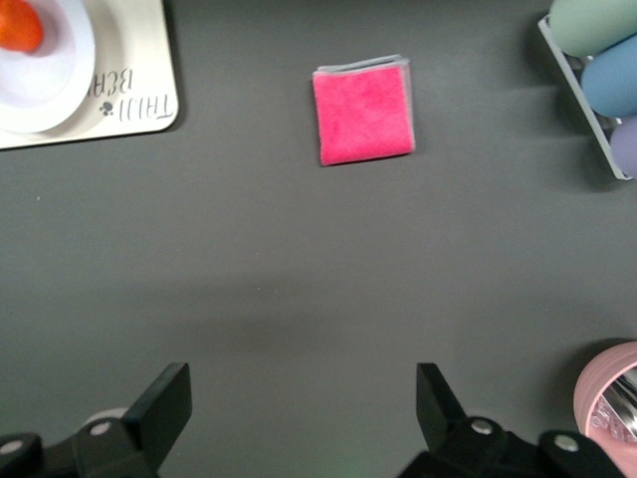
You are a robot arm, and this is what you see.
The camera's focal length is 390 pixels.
Hey, how wide's the pink cloth? Measure in centimeters. A rough figure will do. Number only.
Answer:
12
Estimate the real-world distance between the pink cloth at column 363, row 99 and the plate at column 45, row 82. Measure in centimeters. A rough figure will do. Number only.
Answer:
45
